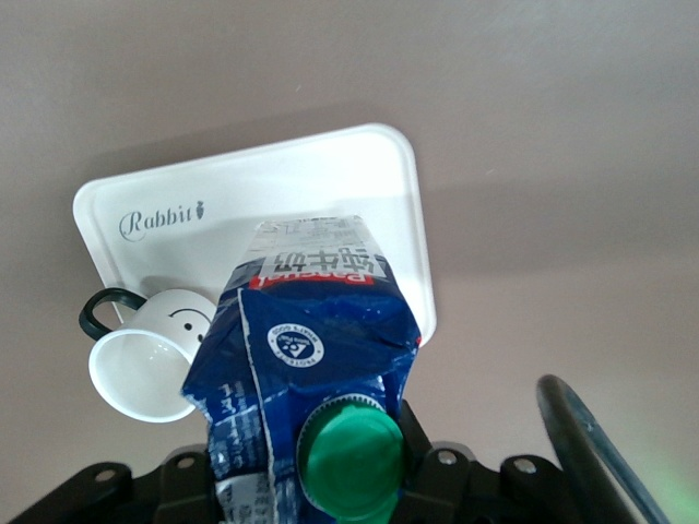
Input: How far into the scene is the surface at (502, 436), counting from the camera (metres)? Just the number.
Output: 0.474
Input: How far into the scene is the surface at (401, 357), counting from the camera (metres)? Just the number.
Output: 0.137
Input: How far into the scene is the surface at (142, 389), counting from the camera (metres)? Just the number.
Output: 0.383
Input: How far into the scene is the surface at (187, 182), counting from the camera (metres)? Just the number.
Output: 0.374
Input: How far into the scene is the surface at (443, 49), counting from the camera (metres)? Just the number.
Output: 0.328
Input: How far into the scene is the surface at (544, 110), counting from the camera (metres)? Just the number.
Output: 0.342
